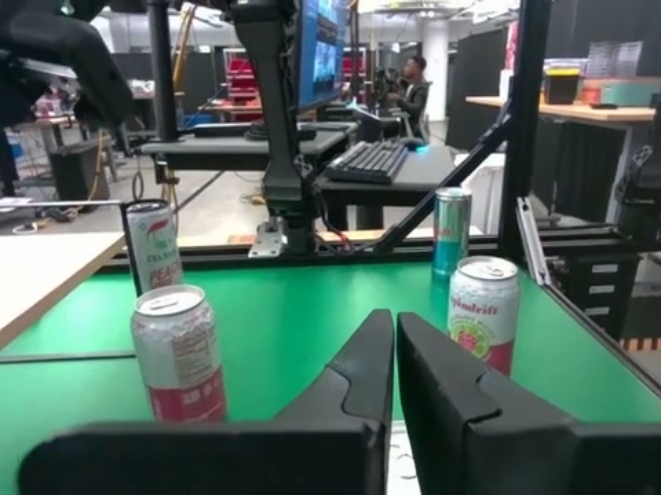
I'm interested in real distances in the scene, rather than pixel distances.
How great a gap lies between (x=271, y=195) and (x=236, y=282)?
146 mm

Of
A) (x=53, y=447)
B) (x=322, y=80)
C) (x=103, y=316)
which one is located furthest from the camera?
(x=322, y=80)

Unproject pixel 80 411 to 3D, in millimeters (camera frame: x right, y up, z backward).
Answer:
(-237, -157, -433)

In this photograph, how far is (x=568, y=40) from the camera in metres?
2.875

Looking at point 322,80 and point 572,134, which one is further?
point 572,134

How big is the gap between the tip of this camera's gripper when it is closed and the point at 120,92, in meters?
0.237

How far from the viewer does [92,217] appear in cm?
380.3

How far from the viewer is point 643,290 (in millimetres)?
2426

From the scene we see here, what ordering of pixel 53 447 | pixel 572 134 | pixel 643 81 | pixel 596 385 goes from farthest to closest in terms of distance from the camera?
pixel 572 134
pixel 643 81
pixel 596 385
pixel 53 447

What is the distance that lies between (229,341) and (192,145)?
0.737 metres

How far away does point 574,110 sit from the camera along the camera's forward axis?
2.147 metres

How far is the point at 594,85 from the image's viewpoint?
230.9 cm

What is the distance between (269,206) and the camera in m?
0.735

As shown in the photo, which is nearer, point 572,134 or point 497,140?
point 497,140

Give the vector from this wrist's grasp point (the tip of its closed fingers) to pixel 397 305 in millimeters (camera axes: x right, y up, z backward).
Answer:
(76, -60, -498)

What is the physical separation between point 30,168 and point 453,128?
4.129 m

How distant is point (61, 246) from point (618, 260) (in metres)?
0.828

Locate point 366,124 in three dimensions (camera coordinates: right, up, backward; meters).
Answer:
(0.140, 0.466, -1.690)

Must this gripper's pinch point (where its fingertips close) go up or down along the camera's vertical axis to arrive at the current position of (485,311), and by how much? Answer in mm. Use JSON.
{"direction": "down", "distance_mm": 37}

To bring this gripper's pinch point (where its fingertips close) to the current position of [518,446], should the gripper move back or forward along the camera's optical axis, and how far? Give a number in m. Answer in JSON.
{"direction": "back", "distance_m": 0.065}

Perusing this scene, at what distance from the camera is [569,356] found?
1.566ft

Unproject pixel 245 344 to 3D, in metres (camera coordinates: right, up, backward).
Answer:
(-0.099, -0.114, -0.529)

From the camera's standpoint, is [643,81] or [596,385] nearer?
[596,385]

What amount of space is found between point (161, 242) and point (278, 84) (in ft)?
0.894

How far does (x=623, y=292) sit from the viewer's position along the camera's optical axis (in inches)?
30.54

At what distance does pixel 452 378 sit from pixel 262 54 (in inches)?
24.47

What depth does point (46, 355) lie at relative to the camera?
52.3 centimetres
